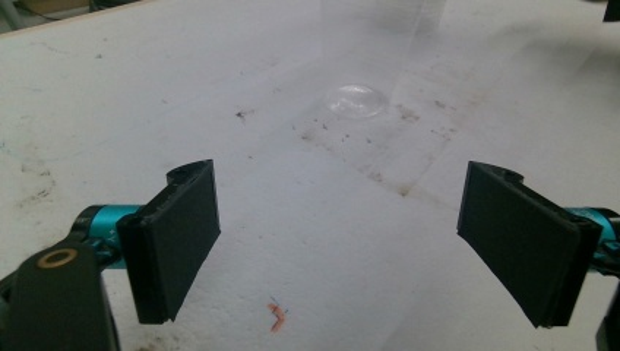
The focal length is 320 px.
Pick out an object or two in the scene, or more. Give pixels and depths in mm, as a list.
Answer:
- tiny orange scrap (280, 316): 126 mm

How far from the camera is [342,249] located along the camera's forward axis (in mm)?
148

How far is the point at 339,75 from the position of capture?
0.263m

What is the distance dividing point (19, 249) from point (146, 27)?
0.838 ft

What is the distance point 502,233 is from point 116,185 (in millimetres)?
179

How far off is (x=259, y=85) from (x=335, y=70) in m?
0.067

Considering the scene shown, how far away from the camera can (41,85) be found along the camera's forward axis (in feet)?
0.775

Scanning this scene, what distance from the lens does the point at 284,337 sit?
0.121 metres

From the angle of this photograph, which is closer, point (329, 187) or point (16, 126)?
point (329, 187)

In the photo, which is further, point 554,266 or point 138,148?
point 138,148

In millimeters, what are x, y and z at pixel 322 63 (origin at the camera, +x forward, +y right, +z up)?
(276, 11, 97)

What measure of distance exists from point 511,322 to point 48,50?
0.383m

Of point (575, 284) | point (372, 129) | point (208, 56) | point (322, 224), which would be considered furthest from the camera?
point (208, 56)

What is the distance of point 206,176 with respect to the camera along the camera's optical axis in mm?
98

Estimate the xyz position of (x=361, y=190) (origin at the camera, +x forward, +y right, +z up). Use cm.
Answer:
(17.5, 2.8, -0.8)

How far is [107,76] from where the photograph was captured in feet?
0.815

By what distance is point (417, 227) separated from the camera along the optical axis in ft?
0.521

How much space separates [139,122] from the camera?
0.210 m
